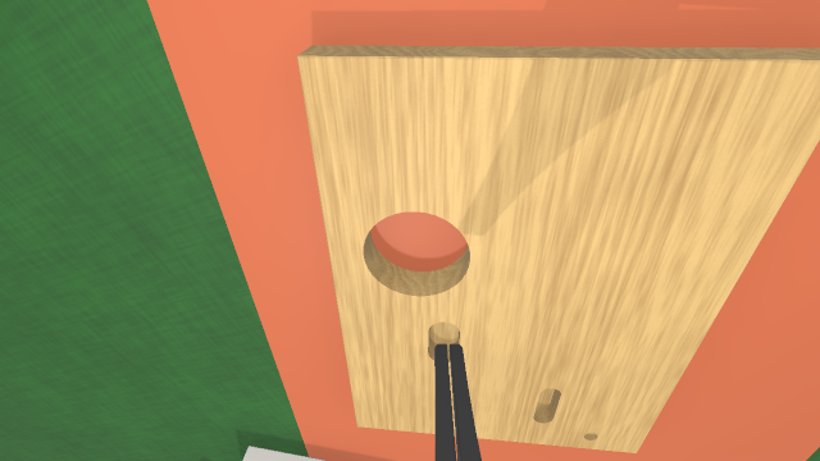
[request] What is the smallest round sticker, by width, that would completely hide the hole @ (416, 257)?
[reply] 45 millimeters
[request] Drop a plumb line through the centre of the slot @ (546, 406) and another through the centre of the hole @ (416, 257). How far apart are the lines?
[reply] 120 millimeters
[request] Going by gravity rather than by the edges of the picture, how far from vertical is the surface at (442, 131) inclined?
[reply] 90 deg
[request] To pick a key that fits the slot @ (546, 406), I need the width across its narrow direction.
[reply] 11 millimeters
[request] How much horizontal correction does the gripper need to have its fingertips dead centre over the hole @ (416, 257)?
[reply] 17 millimeters
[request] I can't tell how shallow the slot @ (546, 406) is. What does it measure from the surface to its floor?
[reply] 10 millimeters
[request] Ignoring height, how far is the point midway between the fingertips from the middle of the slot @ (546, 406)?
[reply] 106 millimeters
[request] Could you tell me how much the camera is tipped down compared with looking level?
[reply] 55 deg
